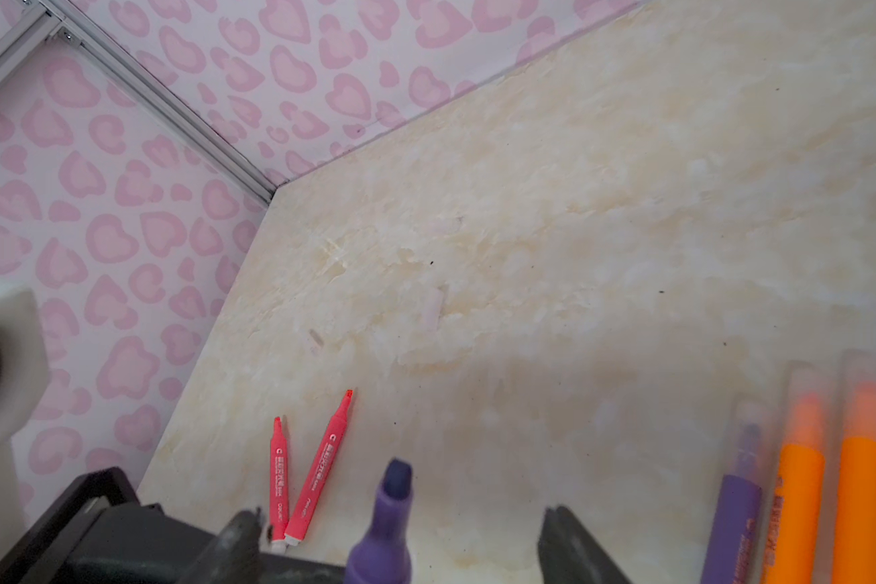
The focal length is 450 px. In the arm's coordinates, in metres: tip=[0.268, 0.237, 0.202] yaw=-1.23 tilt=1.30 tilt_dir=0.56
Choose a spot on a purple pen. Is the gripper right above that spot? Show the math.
Purple pen: at (752, 435)
Spot straight below the gripper: (392, 535)
Offset right in the picture ~ 0.070 m
Offset up in the picture ~ 0.066 m
Picture right, in the arm's axes = (cos(yaw), sin(yaw)) = (cos(-1.23), sin(-1.23)) = (0.334, -0.942)
Picture up, in the arm's axes = (-sin(yaw), cos(yaw)) = (0.942, 0.334)
Move = offset right * picture right + offset up * picture up = 0.070 * (0.334, -0.942) + 0.066 * (0.942, 0.334) = (0.086, -0.044) m
Target = tip + move = (0.268, 0.237) + (0.086, -0.044) = (0.354, 0.193) m
Length of the move = sqrt(0.086**2 + (-0.044)**2) = 0.097 m
Lined up (within 0.02 m)? 0.097 >= 0.02, so no
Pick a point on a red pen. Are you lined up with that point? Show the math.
Red pen: at (336, 430)
Spot straight below the gripper: (392, 535)
Offset right in the picture ~ -0.211 m
Offset up in the picture ~ 0.153 m
Picture right, in the arm's axes = (cos(yaw), sin(yaw)) = (cos(-1.23), sin(-1.23)) = (0.334, -0.942)
Picture up, in the arm's axes = (-sin(yaw), cos(yaw)) = (0.942, 0.334)
Move = offset right * picture right + offset up * picture up = -0.211 * (0.334, -0.942) + 0.153 * (0.942, 0.334) = (0.074, 0.250) m
Target = tip + move = (0.268, 0.237) + (0.074, 0.250) = (0.342, 0.487) m
Length of the move = sqrt(0.074**2 + 0.250**2) = 0.261 m
Lined up (within 0.02 m)? 0.261 >= 0.02, so no
